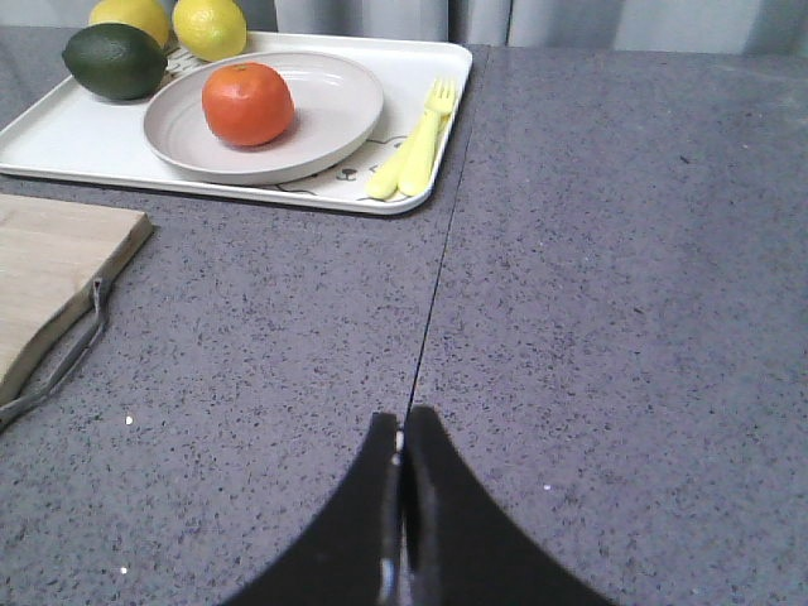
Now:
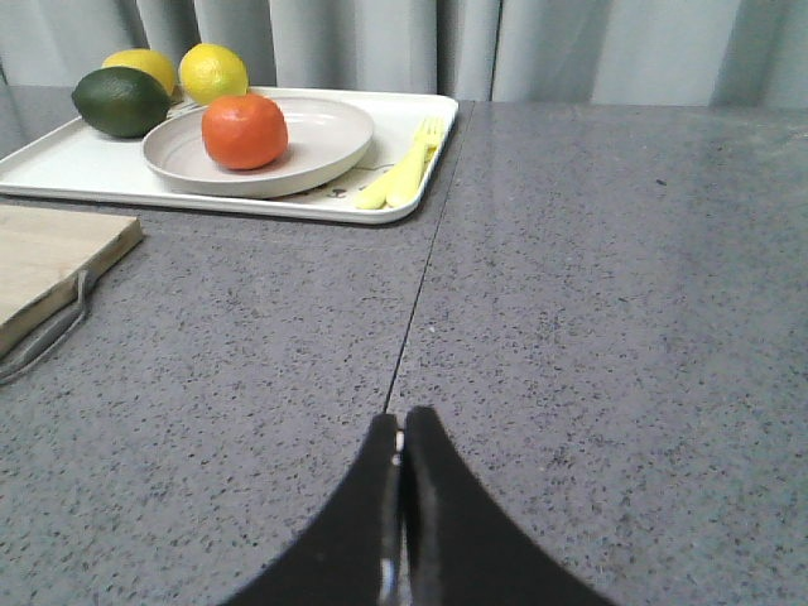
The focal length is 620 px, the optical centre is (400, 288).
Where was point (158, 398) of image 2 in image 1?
[184, 424]
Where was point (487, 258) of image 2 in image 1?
[503, 257]
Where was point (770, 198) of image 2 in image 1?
[796, 181]
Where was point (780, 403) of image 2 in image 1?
[787, 436]
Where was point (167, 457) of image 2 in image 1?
[197, 491]
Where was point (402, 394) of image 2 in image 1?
hidden
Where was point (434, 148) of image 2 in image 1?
[448, 116]
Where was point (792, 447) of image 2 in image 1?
[794, 487]
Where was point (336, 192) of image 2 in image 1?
[346, 173]
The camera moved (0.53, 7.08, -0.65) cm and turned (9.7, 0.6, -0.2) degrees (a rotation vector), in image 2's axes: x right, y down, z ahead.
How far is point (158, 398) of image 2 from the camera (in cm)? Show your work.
Match in image 1: (184, 424)
Lens distortion: small
Without the rotation = (184, 424) rotated by (-9.7, -0.6, 0.2) degrees = (164, 539)
Parallax in y = 539 - 398 = 141 px
Pixels from centre = 539 - 288 = 251 px
Depth = (focal length * move down - pixels from centre * move ahead) / parallax = (620 * 7.08 - 251 * (-0.65)) / 141 = (4389.6 - (-163.15)) / 141 = 4552.75 / 141 = 32.3 cm
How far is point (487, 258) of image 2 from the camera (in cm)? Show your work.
Match in image 1: (503, 257)
Lens distortion: small
Without the rotation = (503, 257) rotated by (-9.7, -0.6, 0.2) degrees = (497, 363)
Parallax in y = 363 - 258 = 105 px
Pixels from centre = 363 - 288 = 75 px
Depth = (focal length * move down - pixels from centre * move ahead) / parallax = (620 * 7.08 - 75 * (-0.65)) / 105 = (4389.6 - (-48.75)) / 105 = 4438.35 / 105 = 42.3 cm
